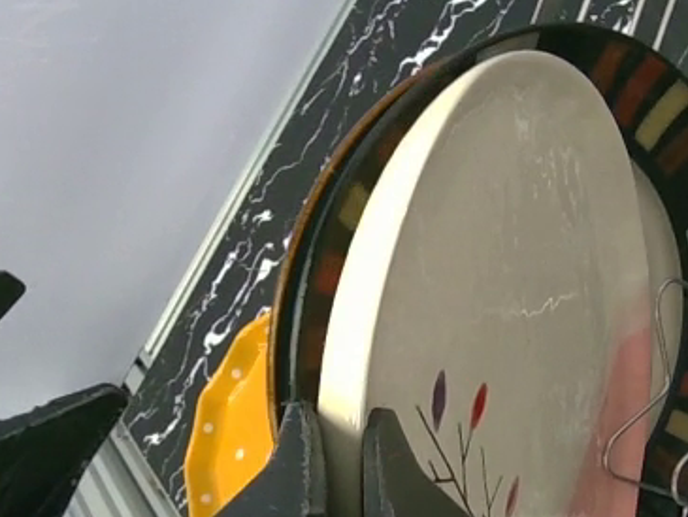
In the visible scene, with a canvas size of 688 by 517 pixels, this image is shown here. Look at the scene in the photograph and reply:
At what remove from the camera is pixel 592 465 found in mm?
266

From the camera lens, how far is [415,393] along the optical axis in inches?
6.70

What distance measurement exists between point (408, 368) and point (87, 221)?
0.566 m

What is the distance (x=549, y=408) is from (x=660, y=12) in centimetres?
29.2

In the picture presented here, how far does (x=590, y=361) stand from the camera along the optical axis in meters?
0.261

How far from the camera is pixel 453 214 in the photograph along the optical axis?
18.4cm

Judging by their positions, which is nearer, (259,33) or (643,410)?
(643,410)

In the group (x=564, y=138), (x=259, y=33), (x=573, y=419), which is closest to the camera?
(x=564, y=138)

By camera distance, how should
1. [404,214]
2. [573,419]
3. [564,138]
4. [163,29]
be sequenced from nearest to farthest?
[404,214] → [564,138] → [573,419] → [163,29]

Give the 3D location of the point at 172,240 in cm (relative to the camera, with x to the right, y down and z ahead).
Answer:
(-16.8, -1.6, 73.1)

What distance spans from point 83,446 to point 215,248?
0.401 metres

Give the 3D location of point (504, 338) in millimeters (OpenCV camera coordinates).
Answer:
(46, 23, 209)

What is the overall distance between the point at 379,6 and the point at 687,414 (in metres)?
0.415

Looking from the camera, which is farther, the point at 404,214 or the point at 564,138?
the point at 564,138

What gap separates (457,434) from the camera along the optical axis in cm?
18.9

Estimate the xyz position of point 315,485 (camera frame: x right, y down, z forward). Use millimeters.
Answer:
(-4, 33, 104)

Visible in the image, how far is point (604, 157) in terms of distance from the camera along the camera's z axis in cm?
24.8

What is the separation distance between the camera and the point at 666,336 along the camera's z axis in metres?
0.300

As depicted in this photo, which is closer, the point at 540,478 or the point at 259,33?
the point at 540,478

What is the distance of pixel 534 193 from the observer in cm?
21.9

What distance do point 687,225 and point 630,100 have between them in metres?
0.062

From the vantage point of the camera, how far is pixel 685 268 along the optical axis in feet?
1.000

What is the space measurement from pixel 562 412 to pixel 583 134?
0.298 ft
